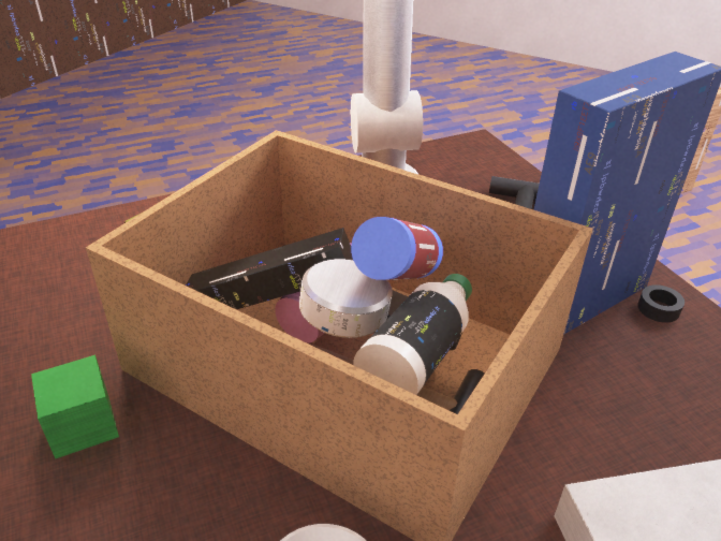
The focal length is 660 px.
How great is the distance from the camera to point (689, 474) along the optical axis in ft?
1.93

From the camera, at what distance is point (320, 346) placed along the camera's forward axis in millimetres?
770

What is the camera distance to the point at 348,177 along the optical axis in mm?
798

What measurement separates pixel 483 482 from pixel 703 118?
1.470ft

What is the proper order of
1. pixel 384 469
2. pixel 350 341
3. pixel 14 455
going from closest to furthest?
pixel 384 469 → pixel 14 455 → pixel 350 341

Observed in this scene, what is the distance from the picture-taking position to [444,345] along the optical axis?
57.2 centimetres

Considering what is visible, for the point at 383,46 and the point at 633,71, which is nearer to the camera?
the point at 633,71

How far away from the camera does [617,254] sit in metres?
0.77

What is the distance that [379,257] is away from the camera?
1.936 feet

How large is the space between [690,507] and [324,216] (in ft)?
1.67

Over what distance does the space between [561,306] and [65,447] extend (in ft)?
1.67

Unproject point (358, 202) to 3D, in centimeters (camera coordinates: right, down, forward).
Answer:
(-0.2, -8.3, 81.0)

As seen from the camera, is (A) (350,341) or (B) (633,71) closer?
(B) (633,71)

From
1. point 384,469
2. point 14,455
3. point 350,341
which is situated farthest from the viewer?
point 350,341

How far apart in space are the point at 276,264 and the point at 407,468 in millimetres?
261

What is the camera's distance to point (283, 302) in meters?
0.72

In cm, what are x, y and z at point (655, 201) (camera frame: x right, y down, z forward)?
(32.9, -7.7, 75.5)

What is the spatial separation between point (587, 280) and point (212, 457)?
0.45 meters

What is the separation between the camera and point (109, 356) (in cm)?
75.4

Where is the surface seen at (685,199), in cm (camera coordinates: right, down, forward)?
(115.4, -25.4, 240.5)

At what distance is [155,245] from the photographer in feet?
2.30

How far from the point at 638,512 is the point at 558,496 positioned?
3.23 inches

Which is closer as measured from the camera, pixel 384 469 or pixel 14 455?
pixel 384 469
